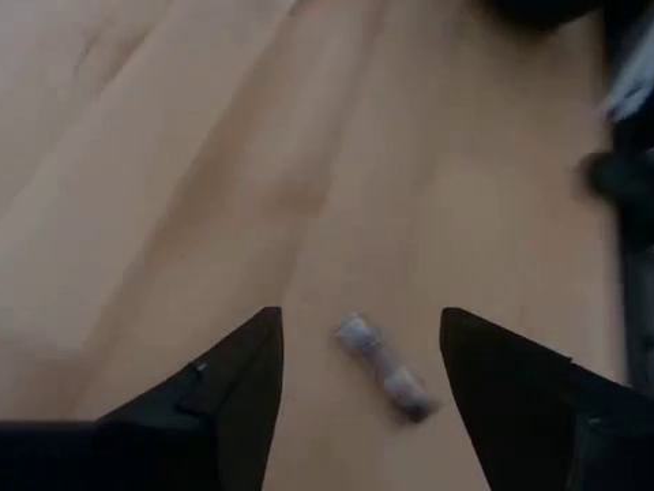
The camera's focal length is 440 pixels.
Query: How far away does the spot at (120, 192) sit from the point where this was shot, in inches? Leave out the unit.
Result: 5.9
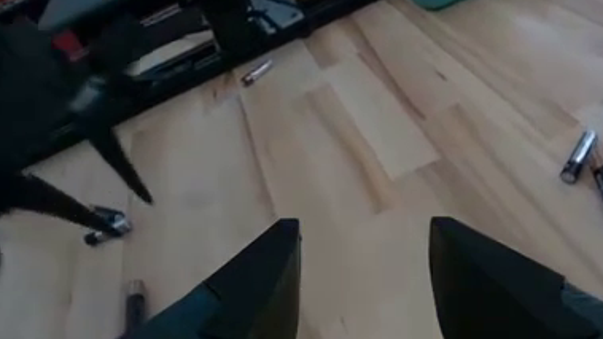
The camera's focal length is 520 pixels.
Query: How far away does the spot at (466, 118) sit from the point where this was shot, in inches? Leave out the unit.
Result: 16.2
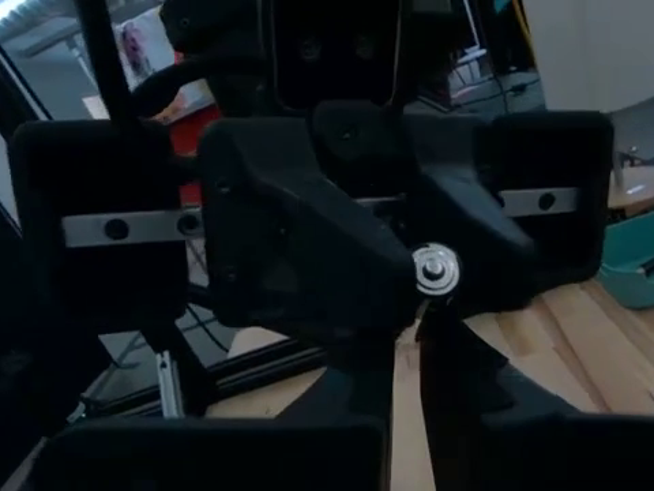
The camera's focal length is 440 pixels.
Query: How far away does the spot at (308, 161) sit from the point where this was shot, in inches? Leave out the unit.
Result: 4.6
